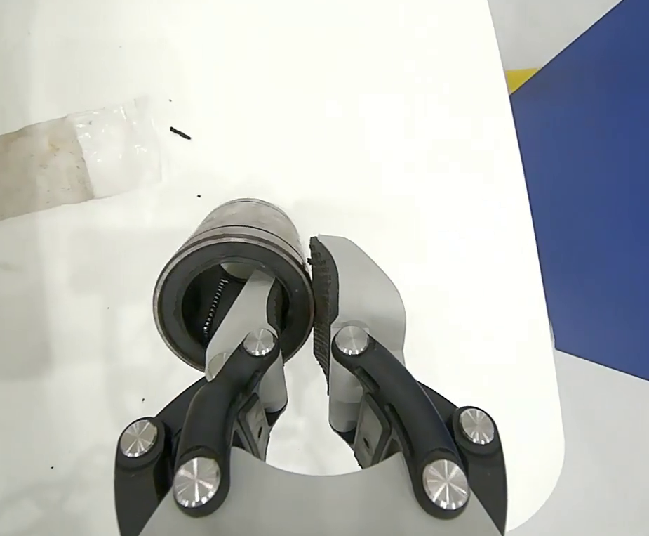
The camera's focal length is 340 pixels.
Would you say point (x=507, y=27) lies more than 1.6 meters from where the camera is? No.
How far would I have to move to get from point (x=507, y=27) to point (x=146, y=57) in a straight line (meters)? 1.05 meters.
does point (x=339, y=178) sit further than 0.1 meters away from the lens Yes.
